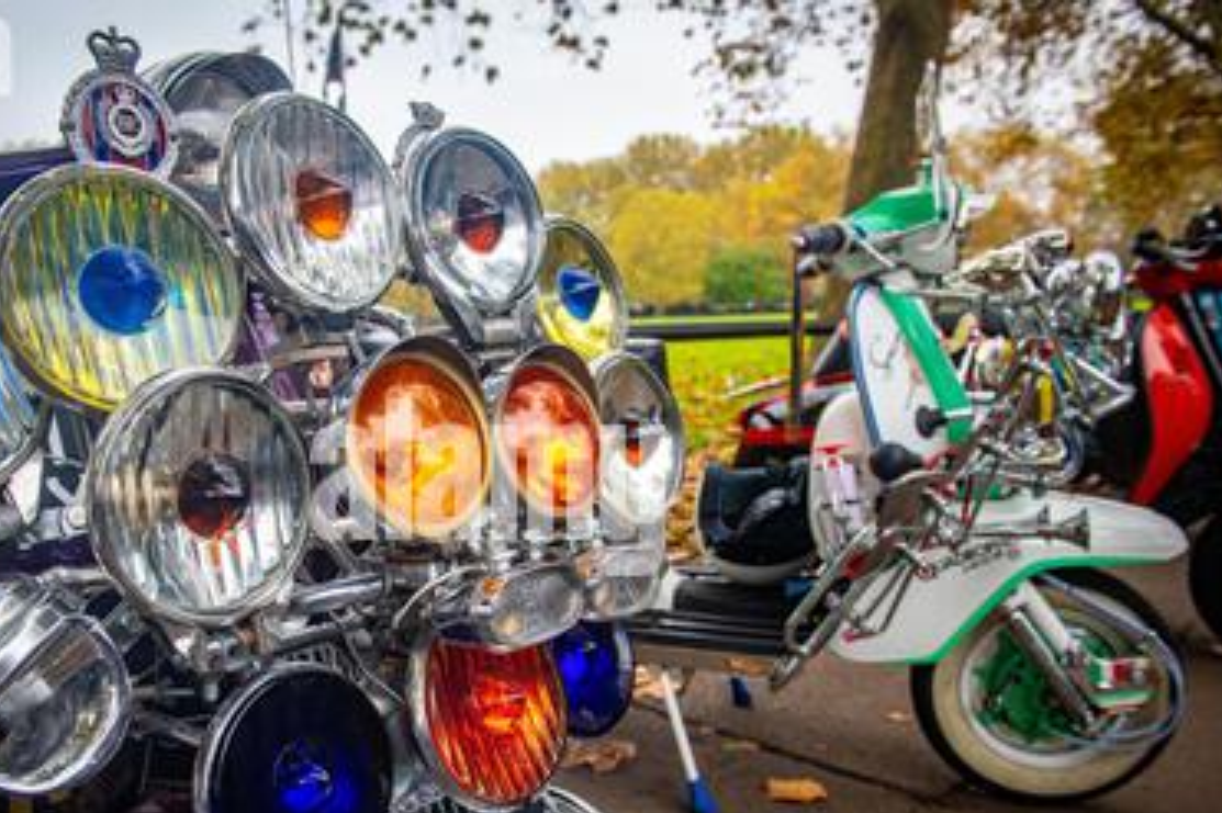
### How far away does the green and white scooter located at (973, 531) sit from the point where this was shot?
1.52 m

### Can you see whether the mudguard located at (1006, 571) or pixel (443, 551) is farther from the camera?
the mudguard located at (1006, 571)

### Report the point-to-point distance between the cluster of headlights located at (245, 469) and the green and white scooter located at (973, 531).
1.15 m

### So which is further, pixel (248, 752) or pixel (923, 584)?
pixel (923, 584)

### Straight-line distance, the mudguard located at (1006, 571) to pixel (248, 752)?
1.17 m

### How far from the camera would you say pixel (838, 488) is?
1.63 m

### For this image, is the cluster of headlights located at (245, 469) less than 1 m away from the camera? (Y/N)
Y

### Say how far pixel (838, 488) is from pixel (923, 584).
0.18 m

